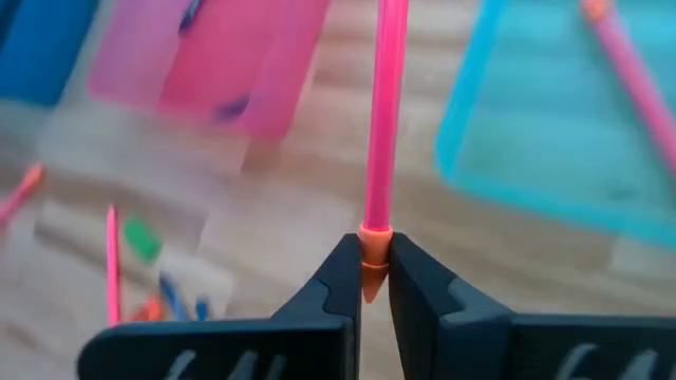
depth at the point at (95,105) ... 416 mm
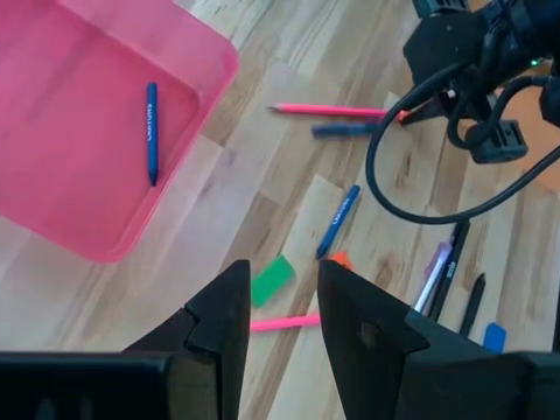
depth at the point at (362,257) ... 371 mm
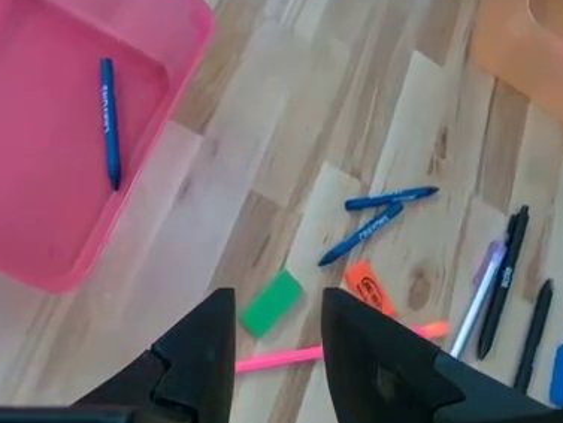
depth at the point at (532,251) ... 435 mm
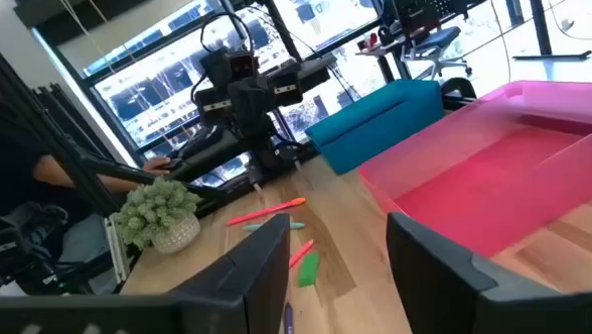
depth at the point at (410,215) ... 412 mm
